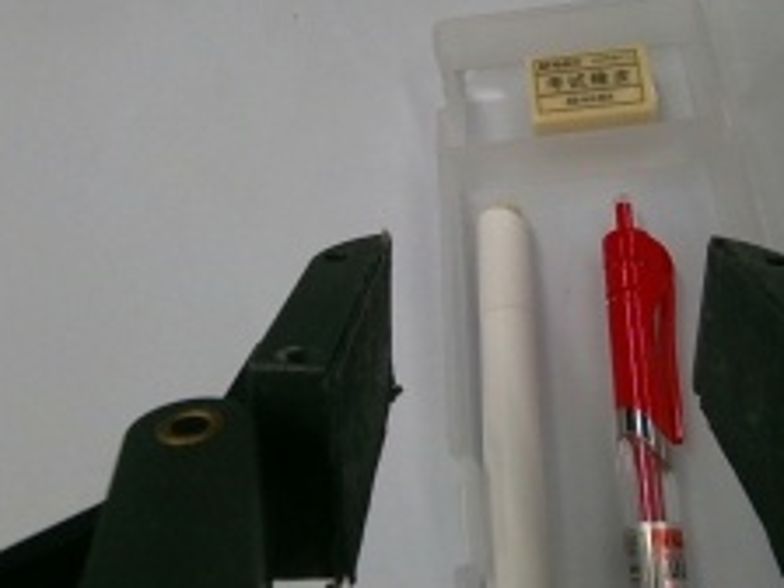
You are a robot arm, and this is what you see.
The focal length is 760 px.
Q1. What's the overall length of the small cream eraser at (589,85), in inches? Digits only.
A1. 1.2

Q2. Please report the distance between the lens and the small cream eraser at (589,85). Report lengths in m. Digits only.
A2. 0.199

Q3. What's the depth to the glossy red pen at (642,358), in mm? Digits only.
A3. 165

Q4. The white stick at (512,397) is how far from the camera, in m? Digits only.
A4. 0.164

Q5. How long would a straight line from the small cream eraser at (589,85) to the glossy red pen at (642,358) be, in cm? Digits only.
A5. 7.5

